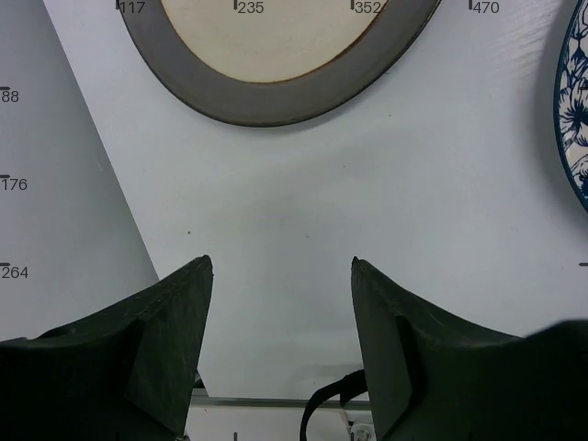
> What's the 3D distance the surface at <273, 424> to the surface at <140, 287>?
9.2 in.
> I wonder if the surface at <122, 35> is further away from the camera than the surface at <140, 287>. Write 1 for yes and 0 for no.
0
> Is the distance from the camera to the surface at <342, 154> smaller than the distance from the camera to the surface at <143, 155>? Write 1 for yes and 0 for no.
1
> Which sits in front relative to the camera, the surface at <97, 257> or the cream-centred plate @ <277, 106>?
The cream-centred plate @ <277, 106>.
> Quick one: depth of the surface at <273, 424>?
12.9 in.
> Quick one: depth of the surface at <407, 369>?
3.0 in.
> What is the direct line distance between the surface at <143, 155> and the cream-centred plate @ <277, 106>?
6.0 in.
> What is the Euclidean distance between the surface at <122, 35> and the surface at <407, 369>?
12.6 in.
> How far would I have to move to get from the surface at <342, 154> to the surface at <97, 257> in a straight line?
12.7 in.
